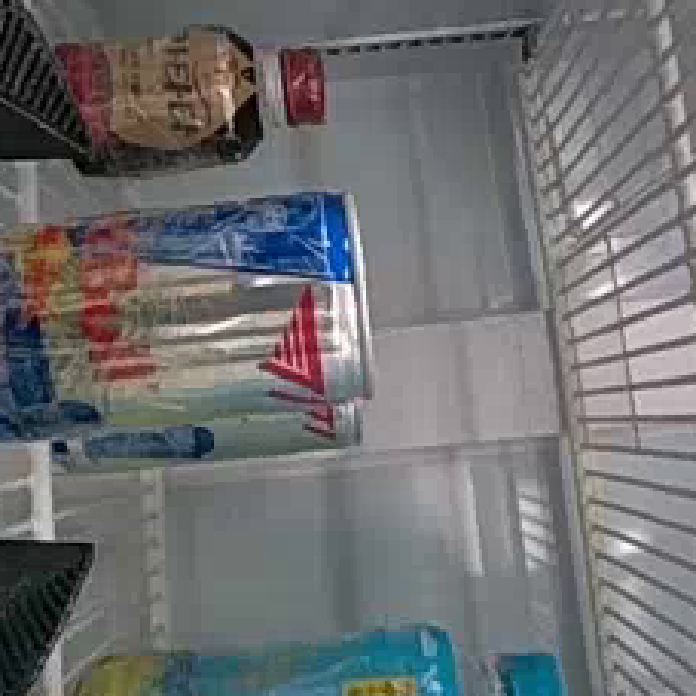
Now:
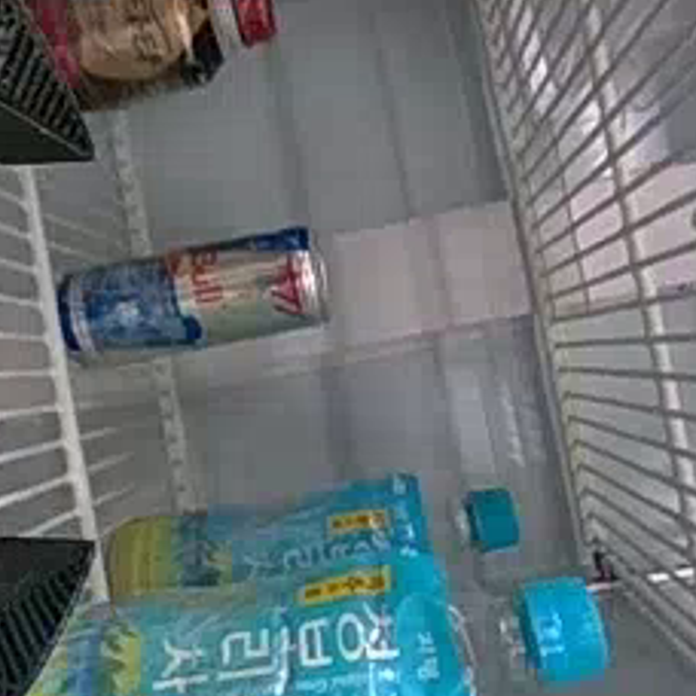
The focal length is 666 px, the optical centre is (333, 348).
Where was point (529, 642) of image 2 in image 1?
out of view
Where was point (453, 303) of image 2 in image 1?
[474, 417]
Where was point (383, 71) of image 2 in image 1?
[417, 164]
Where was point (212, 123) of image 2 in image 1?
[231, 199]
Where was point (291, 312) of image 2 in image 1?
[321, 432]
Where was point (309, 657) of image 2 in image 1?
out of view
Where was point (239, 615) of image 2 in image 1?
out of view
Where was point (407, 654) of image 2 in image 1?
out of view
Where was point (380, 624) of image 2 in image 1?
out of view
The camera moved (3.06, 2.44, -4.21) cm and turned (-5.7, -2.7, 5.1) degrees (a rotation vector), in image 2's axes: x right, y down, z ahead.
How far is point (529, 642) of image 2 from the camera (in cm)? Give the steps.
In image 1: out of view, so can't triangulate
Estimated depth ~ 21.0 cm
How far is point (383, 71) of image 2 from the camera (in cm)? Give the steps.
In image 1: (417, 164)
Lens distortion: small
With the camera's turn undone = (417, 164) rotated by (5.7, 2.7, -5.1) degrees = (432, 80)
Disparity in x = 432 - 383 = 49 px
Pixels from centre = 432 - 333 = 99 px
Depth = (focal length * move right - pixels from centre * move ahead) / disparity = (666 * 3.06 - 99 * (-4.21)) / 49 = (2037.96 - (-416.79)) / 49 = 2454.75 / 49 = 50.1 cm
